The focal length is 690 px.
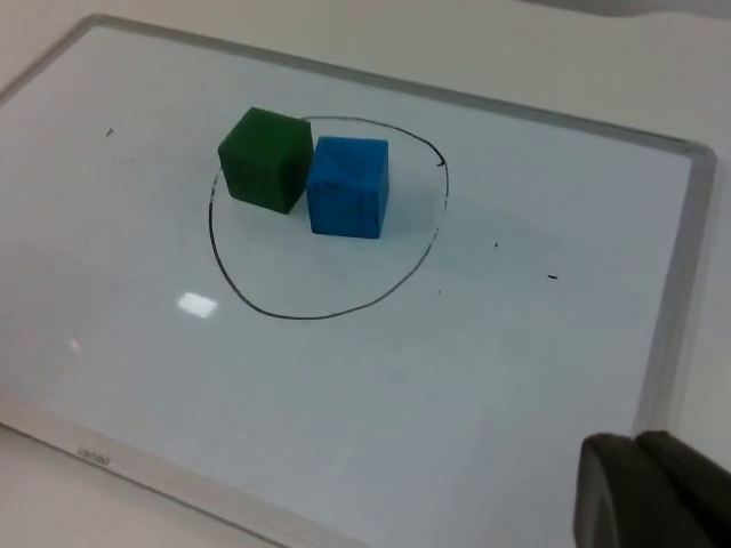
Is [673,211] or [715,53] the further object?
[715,53]

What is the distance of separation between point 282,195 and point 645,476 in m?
0.410

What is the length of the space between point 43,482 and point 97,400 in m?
0.053

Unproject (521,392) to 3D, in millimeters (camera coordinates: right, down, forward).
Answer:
(91, 57, 405)

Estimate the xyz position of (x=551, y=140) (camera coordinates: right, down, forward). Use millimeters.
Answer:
(143, -118, 538)

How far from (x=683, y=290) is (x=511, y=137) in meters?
0.177

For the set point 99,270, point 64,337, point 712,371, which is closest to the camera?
point 712,371

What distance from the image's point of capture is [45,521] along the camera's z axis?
1.229 feet

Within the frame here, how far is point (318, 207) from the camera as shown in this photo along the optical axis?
465 millimetres

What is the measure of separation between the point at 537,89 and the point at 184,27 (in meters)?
0.333

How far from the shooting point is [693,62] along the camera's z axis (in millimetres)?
597

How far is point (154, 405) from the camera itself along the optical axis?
411 millimetres

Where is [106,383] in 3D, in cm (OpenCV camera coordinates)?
(-15.5, 5.4, 42.3)

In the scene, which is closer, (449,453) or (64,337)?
(449,453)

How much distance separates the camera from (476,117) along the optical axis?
1.836 ft

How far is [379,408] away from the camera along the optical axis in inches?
15.87

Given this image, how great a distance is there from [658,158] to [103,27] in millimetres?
509

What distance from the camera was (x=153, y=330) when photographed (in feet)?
1.460

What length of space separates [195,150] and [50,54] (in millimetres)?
206

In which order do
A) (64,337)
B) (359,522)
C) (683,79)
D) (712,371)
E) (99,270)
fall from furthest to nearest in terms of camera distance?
(683,79), (99,270), (64,337), (712,371), (359,522)

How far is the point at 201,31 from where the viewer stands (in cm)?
66.0

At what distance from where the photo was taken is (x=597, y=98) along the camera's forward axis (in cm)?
57.3
